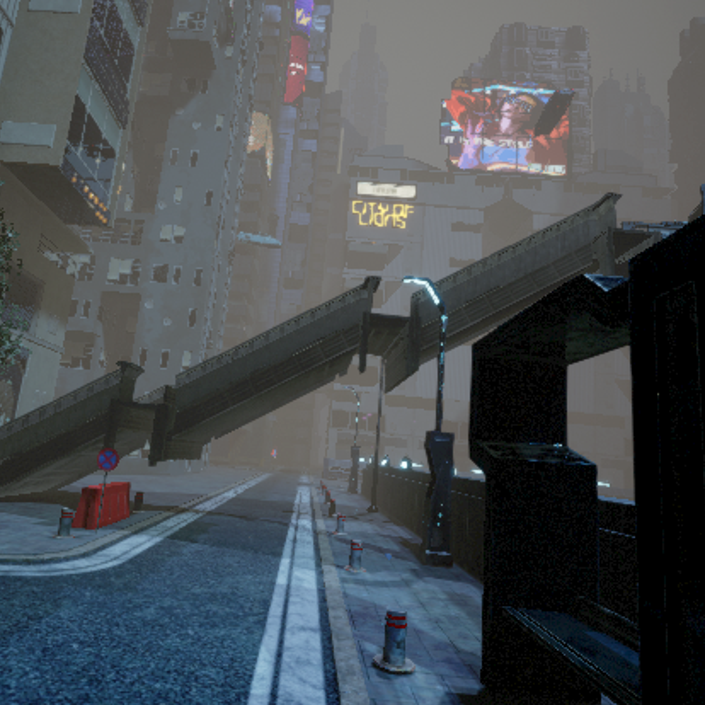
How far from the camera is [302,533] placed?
15.4m

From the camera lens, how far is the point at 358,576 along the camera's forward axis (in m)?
10.7

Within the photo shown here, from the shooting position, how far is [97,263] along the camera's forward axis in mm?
36448

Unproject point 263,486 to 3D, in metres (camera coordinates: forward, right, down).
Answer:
(33.53, -5.70, 8.27)

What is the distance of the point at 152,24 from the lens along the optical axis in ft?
132

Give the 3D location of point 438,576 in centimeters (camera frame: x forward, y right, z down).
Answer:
(1174, 170, 464)

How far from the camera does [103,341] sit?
37597mm

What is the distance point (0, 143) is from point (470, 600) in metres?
22.1

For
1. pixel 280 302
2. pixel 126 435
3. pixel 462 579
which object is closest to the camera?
pixel 462 579

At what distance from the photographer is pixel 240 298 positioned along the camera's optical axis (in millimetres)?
65462

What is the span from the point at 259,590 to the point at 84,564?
10.1 feet

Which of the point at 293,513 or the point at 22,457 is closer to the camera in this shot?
the point at 22,457

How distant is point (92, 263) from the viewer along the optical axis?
120 feet

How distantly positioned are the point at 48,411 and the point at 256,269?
5819cm

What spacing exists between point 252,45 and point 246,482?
38.0 metres

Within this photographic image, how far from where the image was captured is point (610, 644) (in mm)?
5052

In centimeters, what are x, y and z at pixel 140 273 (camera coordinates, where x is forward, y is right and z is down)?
(3660, -1499, -557)

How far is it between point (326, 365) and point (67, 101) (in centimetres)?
1508

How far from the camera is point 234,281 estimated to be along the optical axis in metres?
65.8

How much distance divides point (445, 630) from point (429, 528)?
504 cm

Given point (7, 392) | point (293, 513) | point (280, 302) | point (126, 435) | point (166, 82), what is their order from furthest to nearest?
point (280, 302)
point (166, 82)
point (7, 392)
point (293, 513)
point (126, 435)

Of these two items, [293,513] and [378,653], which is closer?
[378,653]
